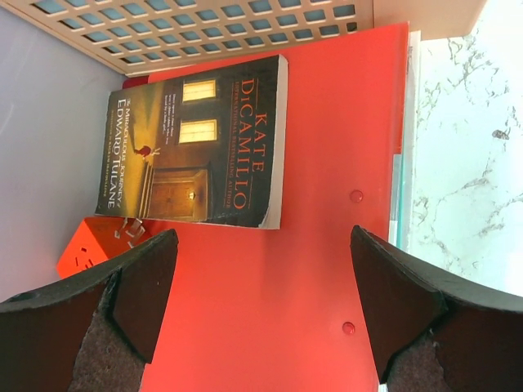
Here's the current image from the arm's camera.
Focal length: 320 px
In a 180-degree rotated copy of this photo, is the gripper to the right of the book at x=194, y=142?
Answer: No
Which is safer from a crop that removes the top part of the photo, the book at x=194, y=142 or the red plastic folder at x=262, y=300?
Answer: The red plastic folder
Sliding a ruler held flat across the picture from its top edge downward, which of the book at x=194, y=142 or the red plastic folder at x=262, y=300 does the ruler reach first?
Answer: The book
